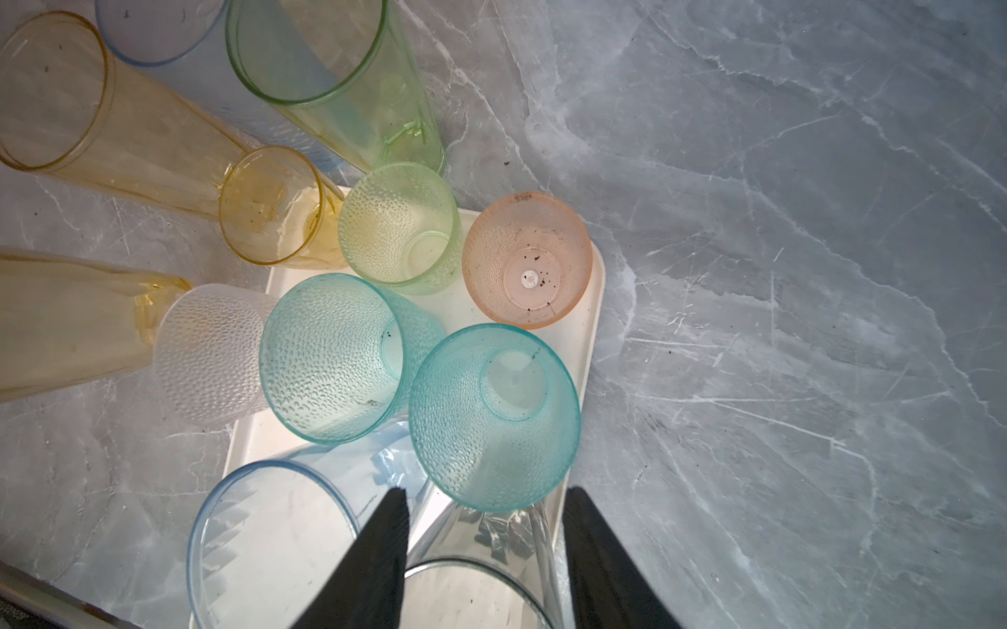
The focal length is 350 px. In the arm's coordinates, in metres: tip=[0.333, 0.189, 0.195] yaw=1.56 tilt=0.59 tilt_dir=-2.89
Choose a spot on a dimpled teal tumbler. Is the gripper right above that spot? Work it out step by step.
Dimpled teal tumbler: pixel (493, 420)
Where the gripper would land: (512, 439)
Gap right in the image ≈ -0.008 m
Gap up in the image ≈ 0.008 m
Image right, in the arm's axes = (cos(yaw), sin(yaw)) = (cos(1.56), sin(1.56)) = (0.011, 1.000)
Image up, in the arm's axes = (-sin(yaw), cos(yaw)) = (-1.000, 0.011)
Move = gap right * image right + gap up * image up = -0.008 * (0.011, 1.000) + 0.008 * (-1.000, 0.011) = (-0.008, -0.008) m
New position = tip + move = (0.333, 0.189) + (-0.008, -0.008) = (0.325, 0.181) m
Length of the move = sqrt((-0.008)^2 + (-0.008)^2) = 0.011 m
Lined up (within 0.02 m)? 0.011 < 0.02, so yes
